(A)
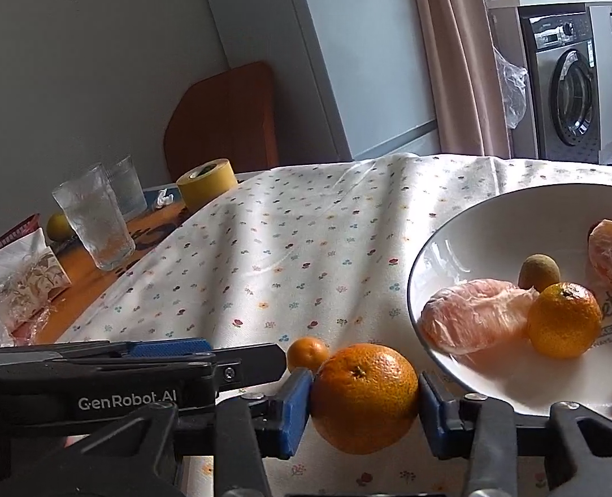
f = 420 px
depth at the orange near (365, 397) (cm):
11.2
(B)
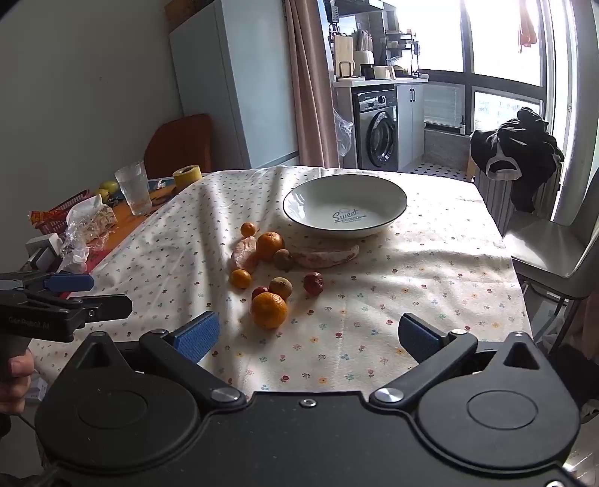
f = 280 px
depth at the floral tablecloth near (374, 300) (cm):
31.1
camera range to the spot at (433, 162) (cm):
262.0
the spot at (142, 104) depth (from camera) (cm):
113.9
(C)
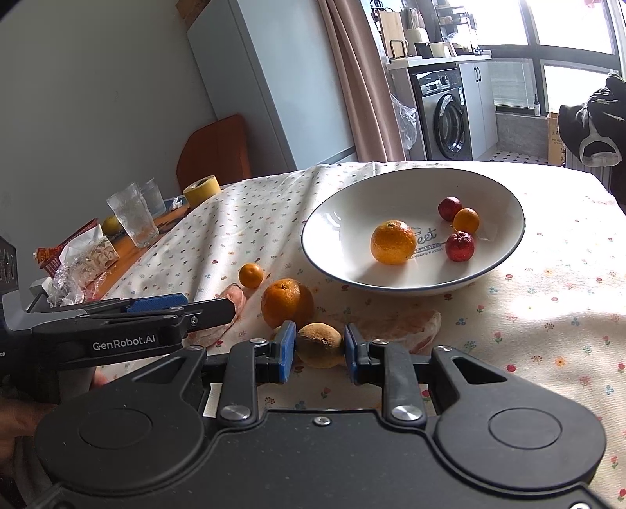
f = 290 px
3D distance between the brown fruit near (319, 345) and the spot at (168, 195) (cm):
138.7
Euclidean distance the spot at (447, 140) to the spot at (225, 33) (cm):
140.8
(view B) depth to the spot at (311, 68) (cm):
120.4
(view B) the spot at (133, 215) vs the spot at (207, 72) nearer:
spot at (133, 215)
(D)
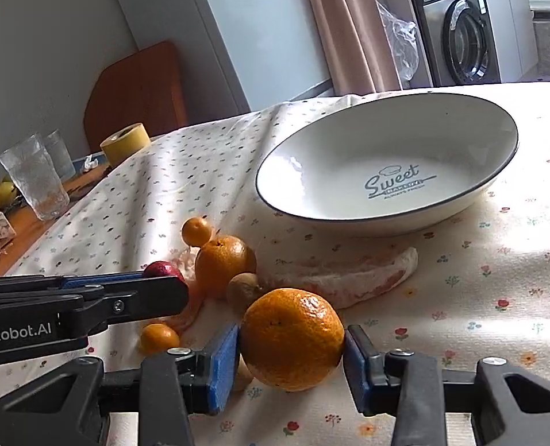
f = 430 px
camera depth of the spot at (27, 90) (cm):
119.5
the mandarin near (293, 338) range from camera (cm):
12.7
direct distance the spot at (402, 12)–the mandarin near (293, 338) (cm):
163.9
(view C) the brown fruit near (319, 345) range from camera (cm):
12.0
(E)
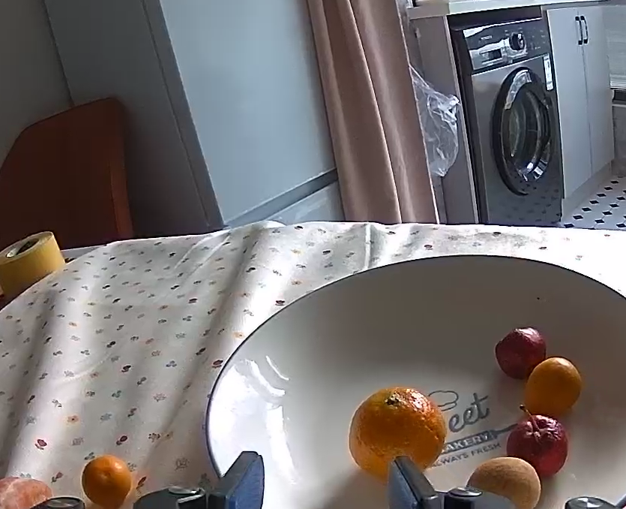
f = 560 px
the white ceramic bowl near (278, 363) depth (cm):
27.9
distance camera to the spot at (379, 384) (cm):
27.7
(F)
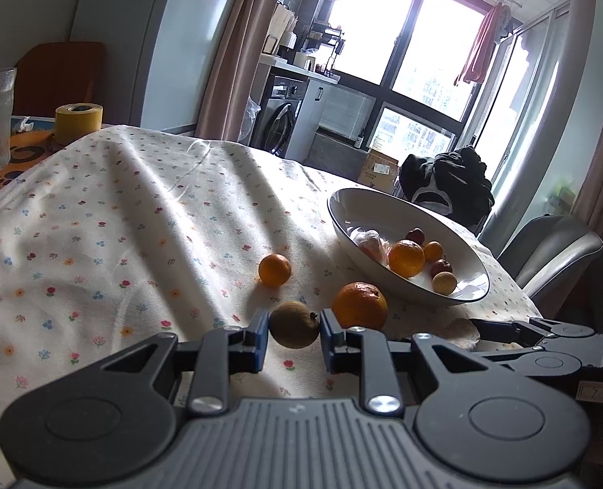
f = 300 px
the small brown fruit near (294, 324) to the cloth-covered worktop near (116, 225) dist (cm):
19.0
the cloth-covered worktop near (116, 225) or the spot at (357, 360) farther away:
cloth-covered worktop near (116, 225)
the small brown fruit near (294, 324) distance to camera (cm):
13.2
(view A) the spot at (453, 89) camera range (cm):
108.3
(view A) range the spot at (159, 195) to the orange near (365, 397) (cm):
61.5
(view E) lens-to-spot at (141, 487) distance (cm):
24.9
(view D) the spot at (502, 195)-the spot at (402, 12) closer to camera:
spot at (502, 195)
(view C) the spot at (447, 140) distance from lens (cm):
161.2
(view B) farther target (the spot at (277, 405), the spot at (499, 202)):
spot at (499, 202)
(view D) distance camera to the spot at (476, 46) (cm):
171.3
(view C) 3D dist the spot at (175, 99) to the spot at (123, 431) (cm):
148.1
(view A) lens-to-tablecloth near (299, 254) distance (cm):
37.0
